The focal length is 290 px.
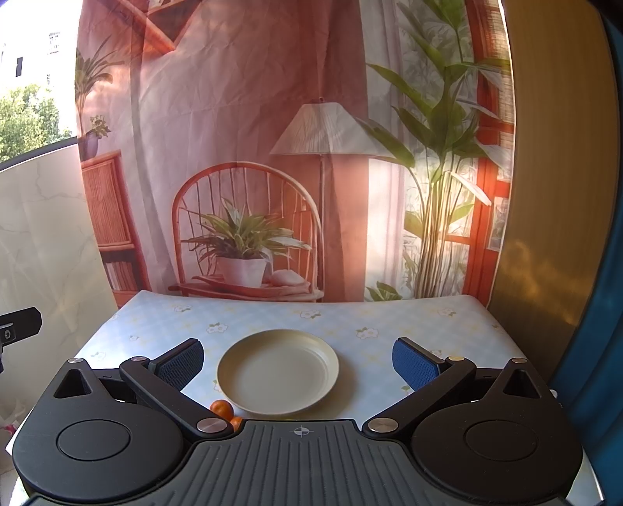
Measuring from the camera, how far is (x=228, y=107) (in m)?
0.580

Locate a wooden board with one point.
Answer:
(552, 194)

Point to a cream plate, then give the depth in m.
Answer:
(277, 371), 0.465 m

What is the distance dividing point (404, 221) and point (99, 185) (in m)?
0.865

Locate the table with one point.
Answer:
(350, 318)

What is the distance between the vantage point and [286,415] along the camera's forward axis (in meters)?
0.364

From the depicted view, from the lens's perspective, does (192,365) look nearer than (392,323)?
Yes

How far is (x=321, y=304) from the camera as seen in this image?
66.6 cm

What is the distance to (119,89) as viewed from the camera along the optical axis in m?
0.562

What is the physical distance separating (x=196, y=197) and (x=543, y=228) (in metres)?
0.903

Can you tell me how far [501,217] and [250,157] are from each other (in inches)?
25.58

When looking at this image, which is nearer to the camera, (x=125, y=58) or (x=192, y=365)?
(x=192, y=365)

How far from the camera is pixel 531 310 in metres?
0.623

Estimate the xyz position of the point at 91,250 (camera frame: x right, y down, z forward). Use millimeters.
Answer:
(-808, -83, 922)

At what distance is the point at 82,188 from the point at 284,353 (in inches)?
38.00

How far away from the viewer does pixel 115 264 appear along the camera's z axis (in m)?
0.811

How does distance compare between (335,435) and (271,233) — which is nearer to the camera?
(335,435)

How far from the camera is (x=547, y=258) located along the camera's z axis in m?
0.553

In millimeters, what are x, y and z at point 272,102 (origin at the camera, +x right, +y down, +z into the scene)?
(-59, -377, 569)

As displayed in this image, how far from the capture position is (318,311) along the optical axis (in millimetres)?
635
